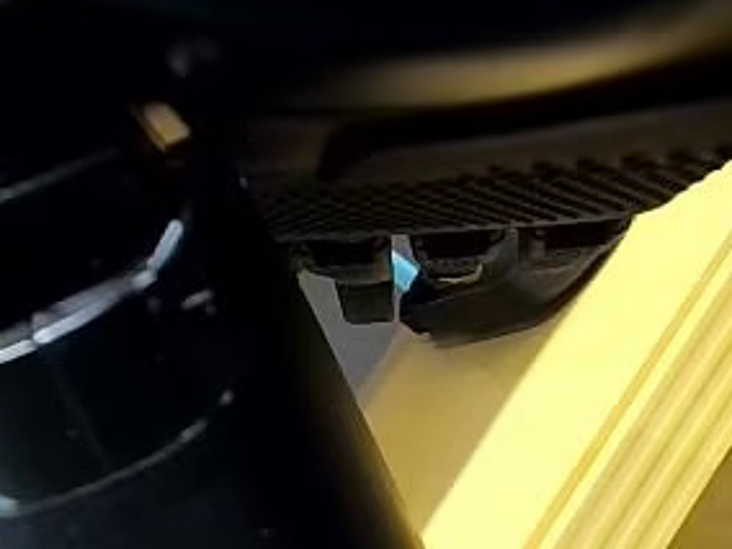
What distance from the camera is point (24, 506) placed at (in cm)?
5.8

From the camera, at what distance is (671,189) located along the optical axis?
3.02 inches

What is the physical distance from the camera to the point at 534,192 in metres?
0.075

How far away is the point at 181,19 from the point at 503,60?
0.072ft

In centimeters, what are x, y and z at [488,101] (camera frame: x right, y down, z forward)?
(0.9, -1.2, 6.1)

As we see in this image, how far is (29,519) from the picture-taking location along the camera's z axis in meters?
0.058

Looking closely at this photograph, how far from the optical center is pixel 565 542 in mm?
290

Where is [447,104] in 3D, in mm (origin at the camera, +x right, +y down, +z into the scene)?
(6, -12, 61)

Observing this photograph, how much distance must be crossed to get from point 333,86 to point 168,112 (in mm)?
12

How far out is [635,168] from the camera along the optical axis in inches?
2.81

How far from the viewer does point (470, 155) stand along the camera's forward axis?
68mm

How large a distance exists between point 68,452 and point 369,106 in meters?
0.034

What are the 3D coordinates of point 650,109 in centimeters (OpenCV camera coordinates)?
(2.2, -1.2, 6.4)

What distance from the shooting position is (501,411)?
1.373 ft

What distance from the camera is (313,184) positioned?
0.235 feet
